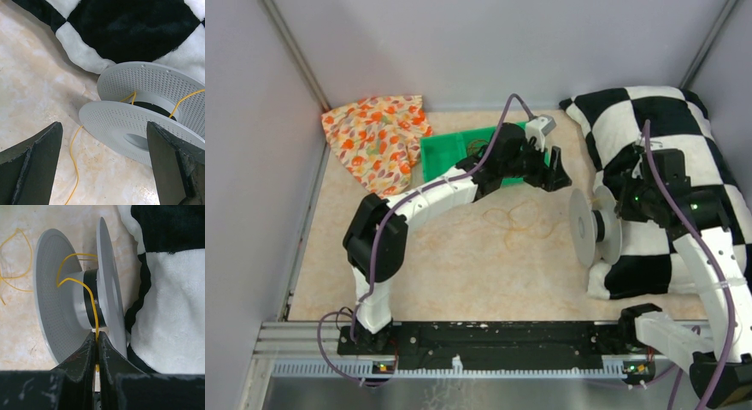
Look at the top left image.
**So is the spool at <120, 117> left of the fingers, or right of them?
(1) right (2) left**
1

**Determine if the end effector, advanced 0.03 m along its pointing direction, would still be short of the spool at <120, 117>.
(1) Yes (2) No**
1

